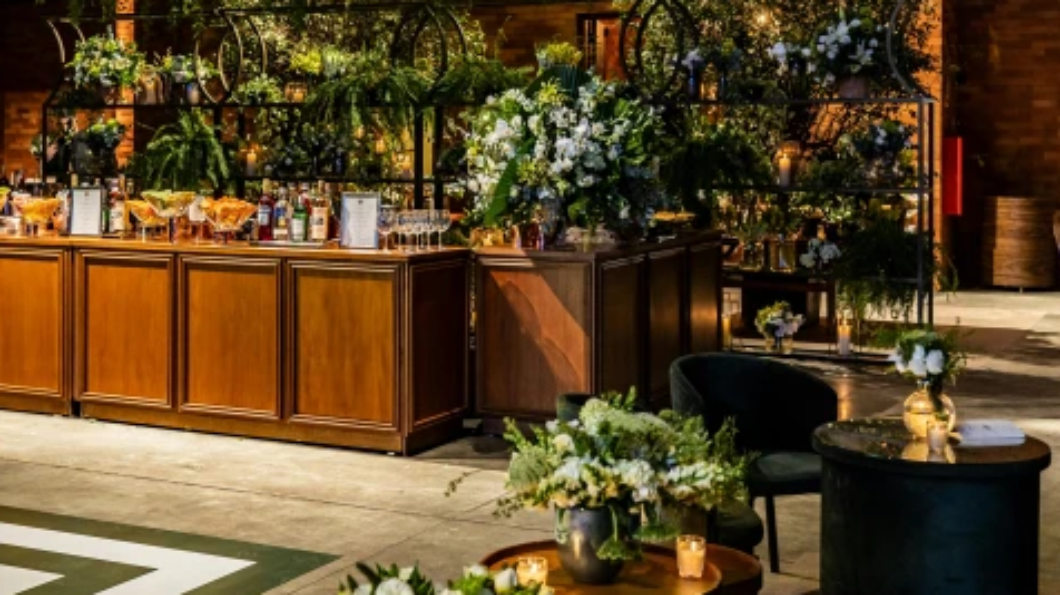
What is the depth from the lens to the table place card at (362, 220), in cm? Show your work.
Opposite edges: (360, 192), (360, 249)
Physical span parallel to the image plane: about 25.2 cm
Span in pixels = 249 - 192 = 57 px
Focal length: about 1640 px
Distance = focal length * physical span / span in pixels = 1640 * 25.2 / 57 = 725.1 cm
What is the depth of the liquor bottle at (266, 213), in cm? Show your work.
Opposite edges: (267, 185), (265, 241)
Physical span parallel to the image plane: about 26.5 cm
Span in pixels = sqrt((267 - 265)^2 + (241 - 185)^2) = 56 px
Distance = focal length * physical span / span in pixels = 1640 * 26.5 / 56 = 776.1 cm
